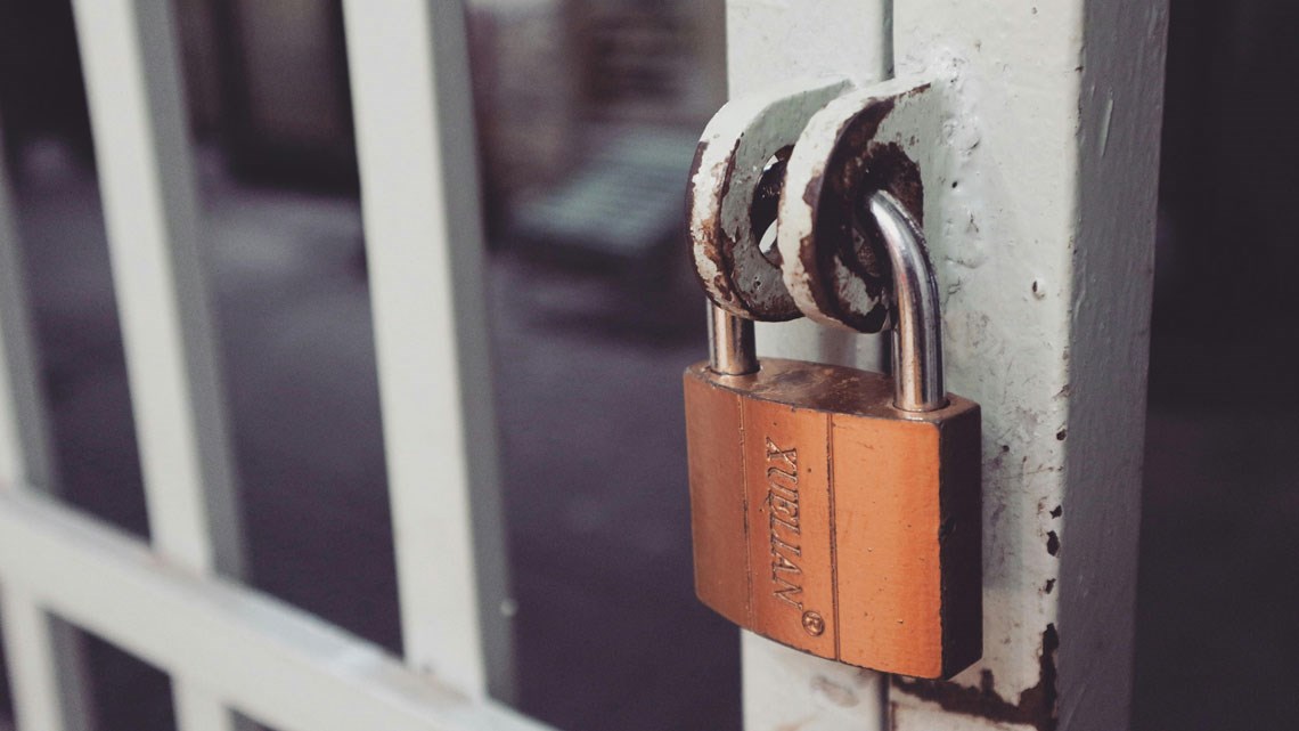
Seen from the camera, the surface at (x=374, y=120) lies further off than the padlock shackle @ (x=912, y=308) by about 9.8 centimeters.
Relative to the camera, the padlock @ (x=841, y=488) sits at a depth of 29.9 centimeters.
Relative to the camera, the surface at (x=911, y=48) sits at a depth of 30.4 centimeters.
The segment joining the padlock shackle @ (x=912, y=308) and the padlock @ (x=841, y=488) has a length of 3.1 centimeters.
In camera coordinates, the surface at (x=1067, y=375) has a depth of 30.1 centimeters.
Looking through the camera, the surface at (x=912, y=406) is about 29.5 centimeters away.
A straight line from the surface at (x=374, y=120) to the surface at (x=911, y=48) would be 13.4 centimeters long.
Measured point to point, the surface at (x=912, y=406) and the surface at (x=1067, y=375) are 2.7 centimeters apart.
